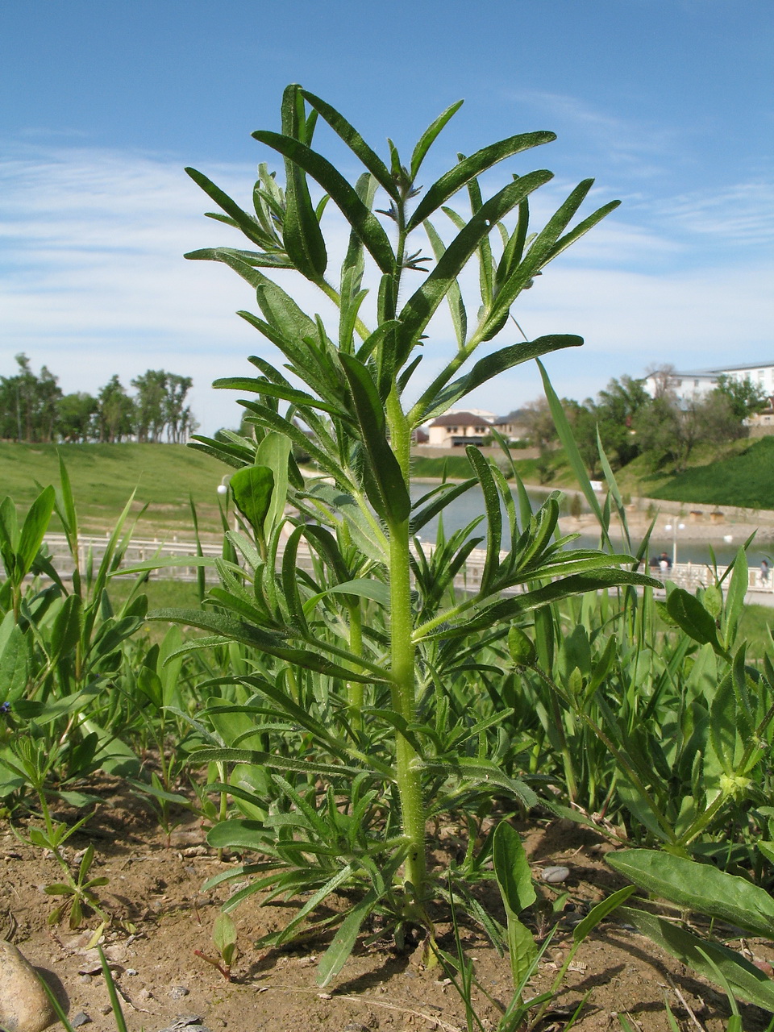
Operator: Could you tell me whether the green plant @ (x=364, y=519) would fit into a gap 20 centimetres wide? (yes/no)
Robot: yes
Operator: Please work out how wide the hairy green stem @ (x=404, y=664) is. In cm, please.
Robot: 0.7
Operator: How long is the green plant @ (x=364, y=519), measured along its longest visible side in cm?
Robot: 29.3
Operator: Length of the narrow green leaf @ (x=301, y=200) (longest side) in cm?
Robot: 6.8
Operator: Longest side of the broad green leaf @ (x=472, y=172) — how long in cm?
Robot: 5.9
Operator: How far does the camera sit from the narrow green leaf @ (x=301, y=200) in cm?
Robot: 35.4
